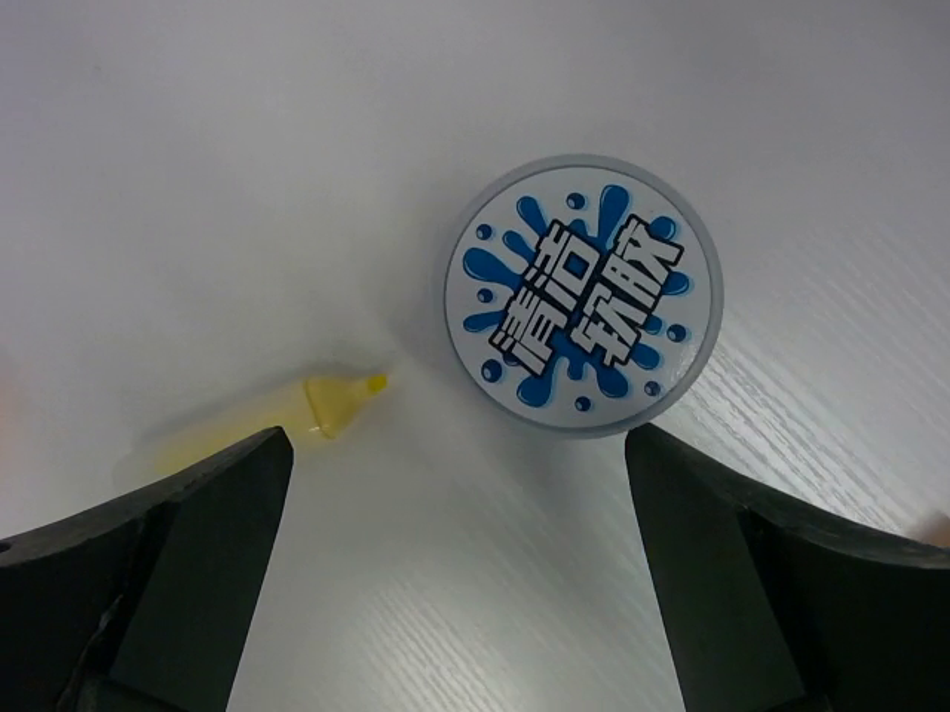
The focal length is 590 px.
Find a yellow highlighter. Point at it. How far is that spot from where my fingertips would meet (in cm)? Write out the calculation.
Where the fingertips would meet: at (457, 436), depth ≈ 14.9 cm
Yellow highlighter: at (315, 408), depth ≈ 19.3 cm
Ahead = object depth - fingertip depth = 19.3 - 14.9 = 4.4 cm
Right of the fingertips ≈ -4.8 cm
Down from the fingertips ≈ -0.3 cm
Total distance = √(ahead² + right² + down²) = √(4.4² + (-4.8)² + (-0.3)²) = 6.5 cm
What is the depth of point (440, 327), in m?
0.20
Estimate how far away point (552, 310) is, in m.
0.13
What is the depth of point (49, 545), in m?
0.08
